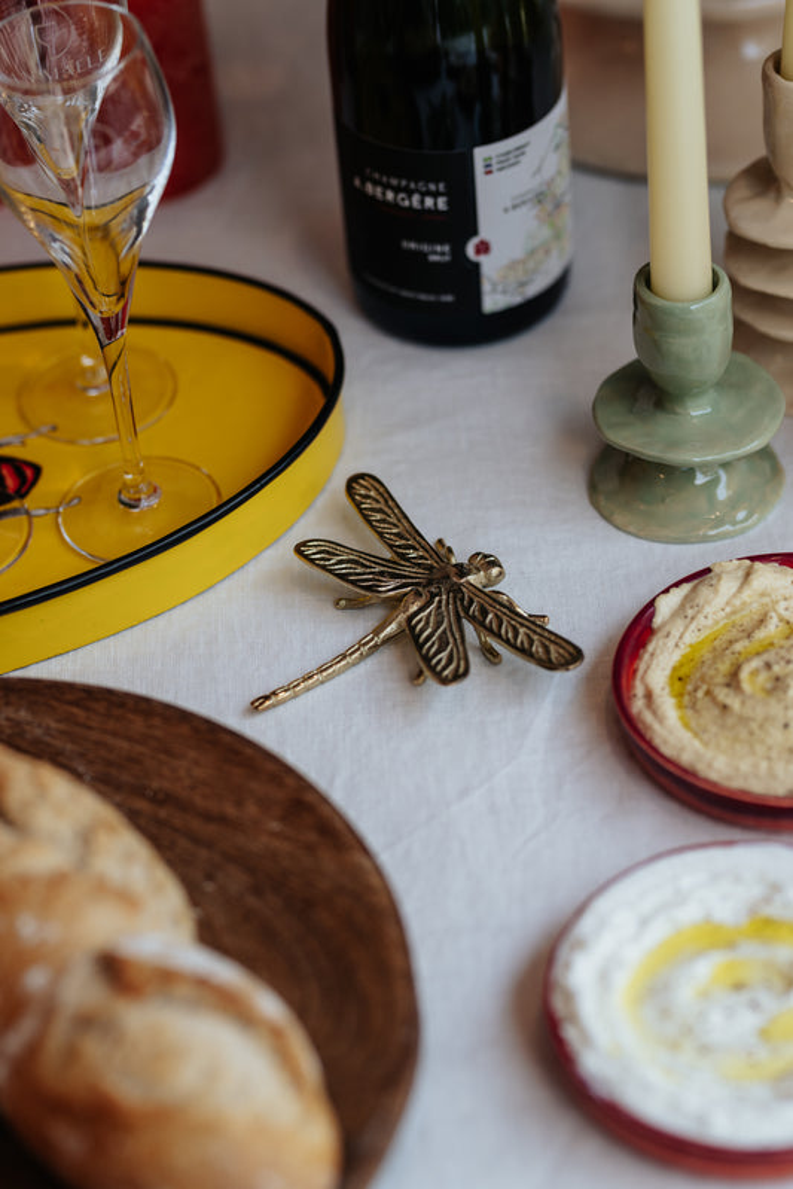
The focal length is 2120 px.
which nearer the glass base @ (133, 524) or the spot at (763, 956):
The spot at (763, 956).
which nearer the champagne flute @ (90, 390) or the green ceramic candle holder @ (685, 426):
The green ceramic candle holder.
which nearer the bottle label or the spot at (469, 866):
The spot at (469, 866).
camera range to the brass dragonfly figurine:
699 mm.
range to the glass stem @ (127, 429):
742 mm.
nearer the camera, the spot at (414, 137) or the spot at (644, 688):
The spot at (644, 688).
